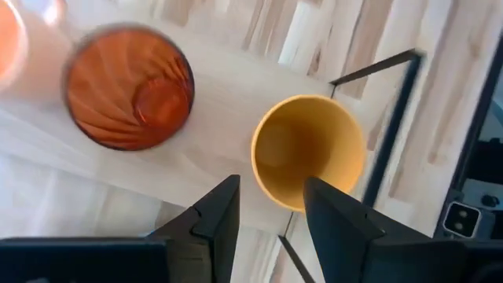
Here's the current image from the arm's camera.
to reach the cup near (35, 46) the gripper should move how much each direction in its frame
[centimetres] Round it. Spell it out. Twenty-one centimetres left, six centimetres up and fifteen centimetres forward.
